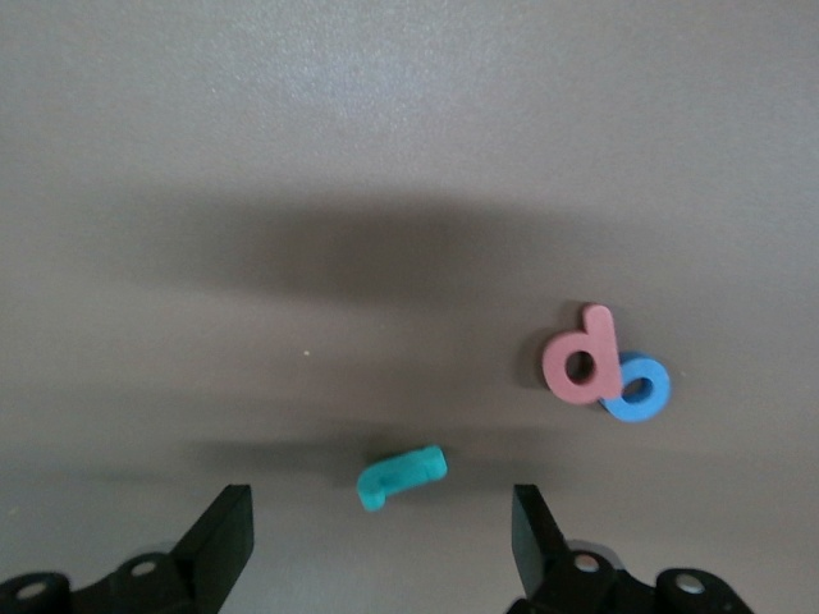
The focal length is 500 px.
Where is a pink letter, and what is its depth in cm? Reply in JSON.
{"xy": [604, 384], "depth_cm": 16.8}
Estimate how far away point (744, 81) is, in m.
0.151
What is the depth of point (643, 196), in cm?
15.9
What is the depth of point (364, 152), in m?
0.149
